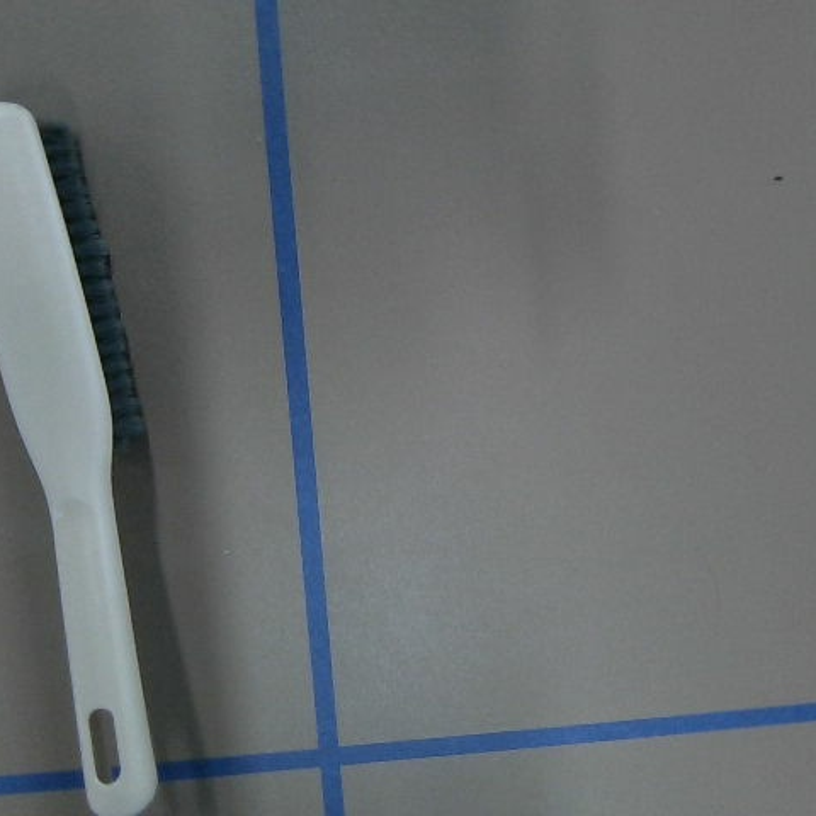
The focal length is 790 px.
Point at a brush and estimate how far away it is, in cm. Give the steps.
Location: (38, 254)
Opposite edges: (1, 103), (156, 781)
Apparent size = sqrt((156 - 1)**2 + (781 - 103)**2) = 695 px
Physical size ~ 27.1 cm
Distance = focal length * physical size / apparent size = 790 * 27.1 / 695 = 30.8 cm
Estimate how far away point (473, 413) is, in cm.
37.3
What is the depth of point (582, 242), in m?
0.366
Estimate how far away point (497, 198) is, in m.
0.362
